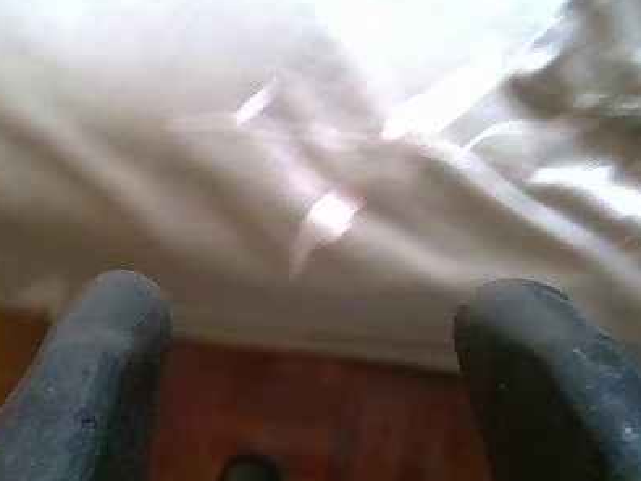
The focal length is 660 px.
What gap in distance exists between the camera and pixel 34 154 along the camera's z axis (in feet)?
0.926

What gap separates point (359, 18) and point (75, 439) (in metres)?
0.269

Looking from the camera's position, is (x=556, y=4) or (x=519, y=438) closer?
(x=519, y=438)

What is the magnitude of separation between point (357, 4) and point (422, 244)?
111 millimetres

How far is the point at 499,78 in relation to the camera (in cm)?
29.6

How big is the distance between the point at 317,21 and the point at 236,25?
0.117 feet

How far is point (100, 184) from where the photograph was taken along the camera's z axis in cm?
28.7

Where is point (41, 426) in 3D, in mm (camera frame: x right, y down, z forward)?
(-26, 18, 59)

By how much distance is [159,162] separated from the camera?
0.931ft

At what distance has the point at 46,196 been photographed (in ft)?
0.952

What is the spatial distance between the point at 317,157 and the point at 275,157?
1.8 cm

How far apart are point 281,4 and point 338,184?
85 millimetres

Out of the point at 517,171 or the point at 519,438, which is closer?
the point at 519,438

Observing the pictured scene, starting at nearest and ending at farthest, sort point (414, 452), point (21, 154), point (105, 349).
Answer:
1. point (105, 349)
2. point (21, 154)
3. point (414, 452)

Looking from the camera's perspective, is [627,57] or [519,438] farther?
[627,57]

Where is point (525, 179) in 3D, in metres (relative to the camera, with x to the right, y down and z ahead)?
(0.089, -0.026, 0.290)

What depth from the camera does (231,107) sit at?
284 mm

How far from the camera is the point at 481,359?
0.096m

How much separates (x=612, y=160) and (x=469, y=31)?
84mm

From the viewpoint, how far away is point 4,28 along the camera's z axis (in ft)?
0.915

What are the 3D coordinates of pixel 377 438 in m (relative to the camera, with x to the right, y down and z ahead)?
(0.061, 0.210, 0.690)

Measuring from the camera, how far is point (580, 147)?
292 mm

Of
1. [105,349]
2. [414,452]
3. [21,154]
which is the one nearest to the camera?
[105,349]
